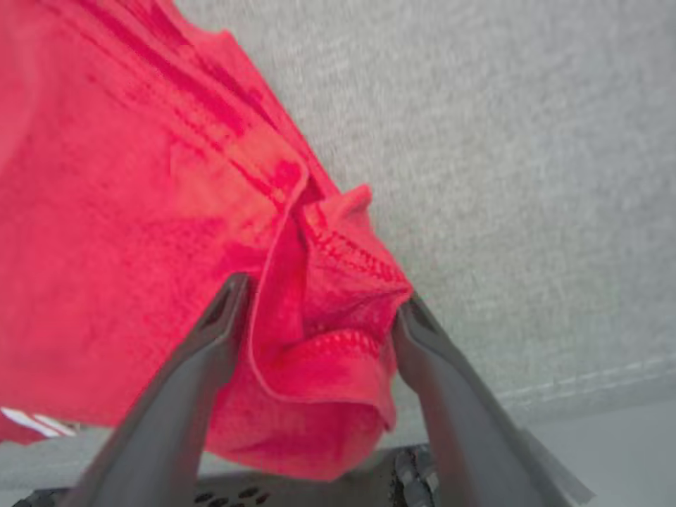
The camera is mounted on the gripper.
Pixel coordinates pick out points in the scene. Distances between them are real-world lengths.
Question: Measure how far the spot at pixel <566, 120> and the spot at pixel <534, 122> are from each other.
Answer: My estimate is 8 millimeters.

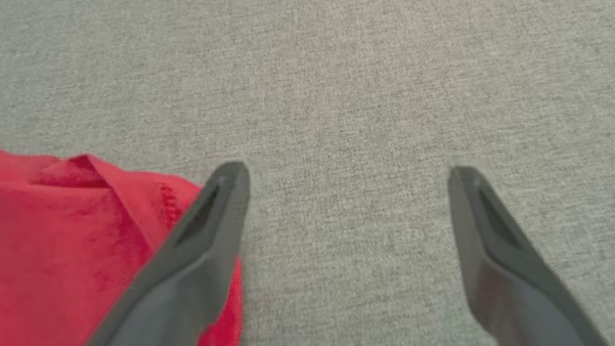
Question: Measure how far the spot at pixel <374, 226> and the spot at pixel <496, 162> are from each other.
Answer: My estimate is 47 millimeters.

